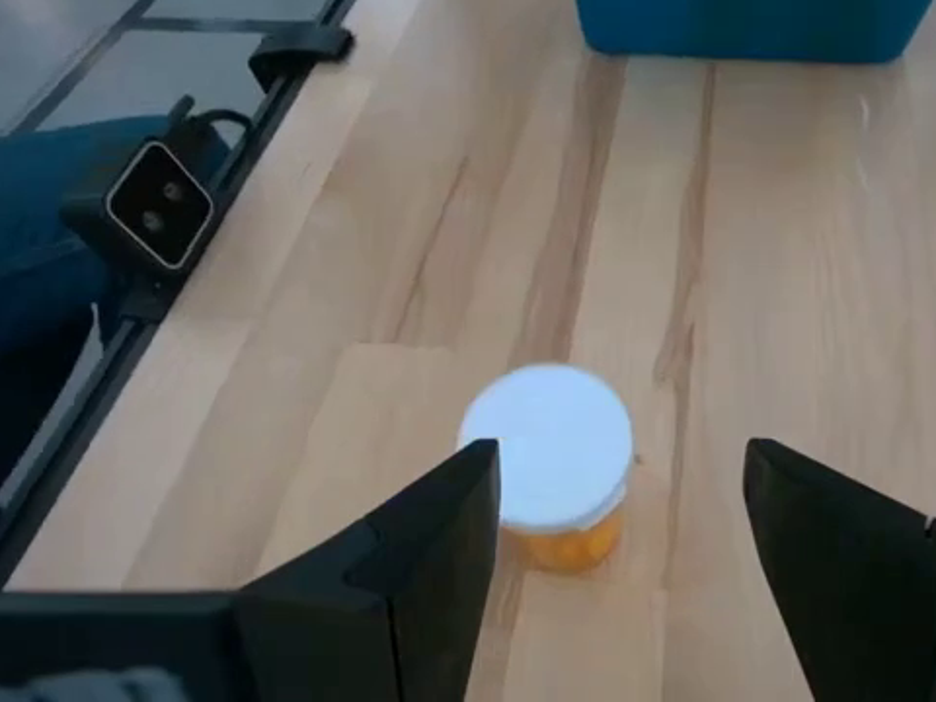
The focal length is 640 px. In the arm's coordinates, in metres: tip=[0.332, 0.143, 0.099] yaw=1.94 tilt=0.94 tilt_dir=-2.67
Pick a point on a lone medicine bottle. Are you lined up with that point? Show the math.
Lone medicine bottle: at (552, 465)
Where the gripper would land, going straight down: (639, 600)
Offset right in the image ≈ -0.017 m
Offset up in the image ≈ 0.019 m
Image right, in the arm's axes = (cos(yaw), sin(yaw)) = (cos(1.94), sin(1.94)) = (-0.361, 0.933)
Image up, in the arm's axes = (-sin(yaw), cos(yaw)) = (-0.933, -0.361)
Move = offset right × image right + offset up × image up = -0.017 × (-0.361, 0.933) + 0.019 × (-0.933, -0.361) = (-0.012, -0.023) m
Target = tip + move = (0.332, 0.143) + (-0.012, -0.023) = (0.320, 0.120) m
Length of the move = √((-0.012)² + (-0.023)²) = 0.026 m
Lined up (within 0.02 m)? 0.026 ≥ 0.02, so no
